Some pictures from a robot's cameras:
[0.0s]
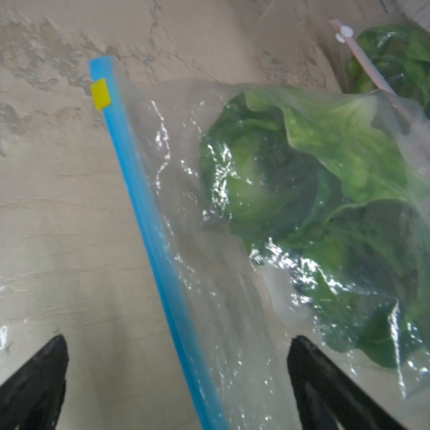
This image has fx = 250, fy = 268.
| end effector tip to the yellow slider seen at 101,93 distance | 12.4 cm |
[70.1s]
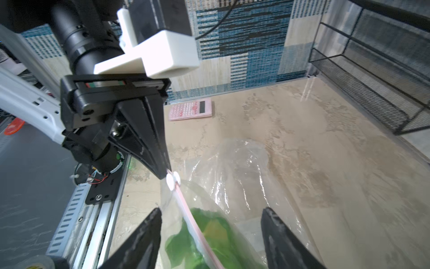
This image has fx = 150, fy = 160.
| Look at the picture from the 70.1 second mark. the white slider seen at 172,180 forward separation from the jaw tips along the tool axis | 5.4 cm |
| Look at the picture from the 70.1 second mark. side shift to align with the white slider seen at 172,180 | Left 4.2 cm |
